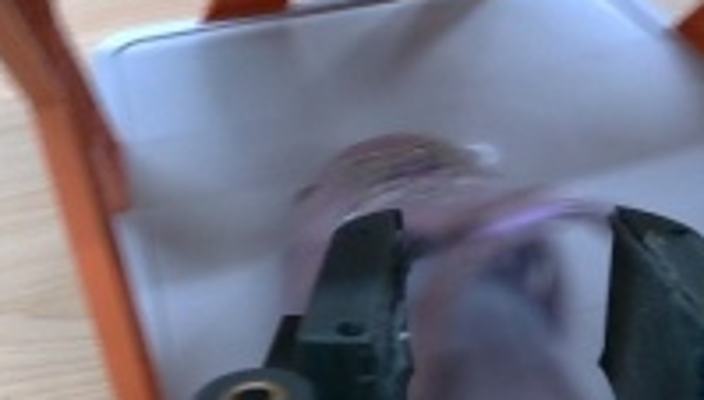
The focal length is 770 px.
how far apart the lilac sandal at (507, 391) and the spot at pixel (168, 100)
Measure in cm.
22.5 cm
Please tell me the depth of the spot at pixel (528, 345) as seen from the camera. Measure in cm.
11.2 cm
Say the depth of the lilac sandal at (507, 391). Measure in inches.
4.1 in
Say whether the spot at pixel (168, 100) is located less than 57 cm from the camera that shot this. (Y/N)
Y
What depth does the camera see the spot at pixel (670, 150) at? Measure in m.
0.265 m
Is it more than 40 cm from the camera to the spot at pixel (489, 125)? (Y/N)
N
